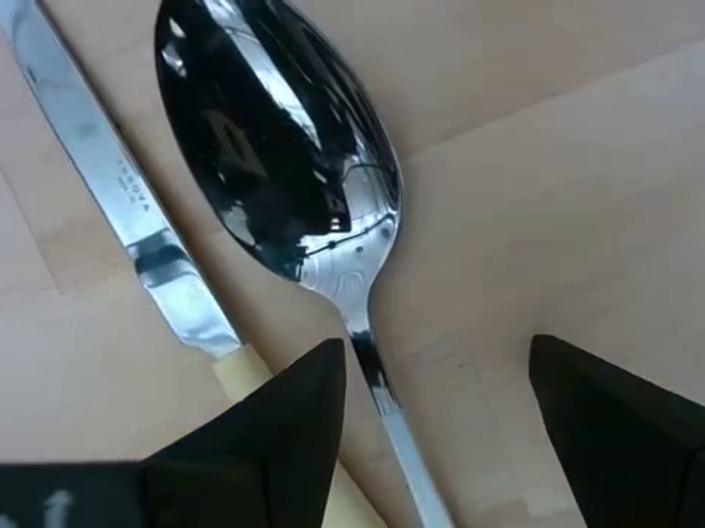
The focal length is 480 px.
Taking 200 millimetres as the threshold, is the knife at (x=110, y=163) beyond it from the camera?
no

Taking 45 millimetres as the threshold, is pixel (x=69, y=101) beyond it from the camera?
yes

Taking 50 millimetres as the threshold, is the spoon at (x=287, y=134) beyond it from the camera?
yes

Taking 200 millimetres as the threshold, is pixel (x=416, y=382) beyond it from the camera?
no

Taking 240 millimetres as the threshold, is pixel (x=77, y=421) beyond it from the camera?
no

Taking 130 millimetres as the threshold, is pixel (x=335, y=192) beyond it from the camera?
no

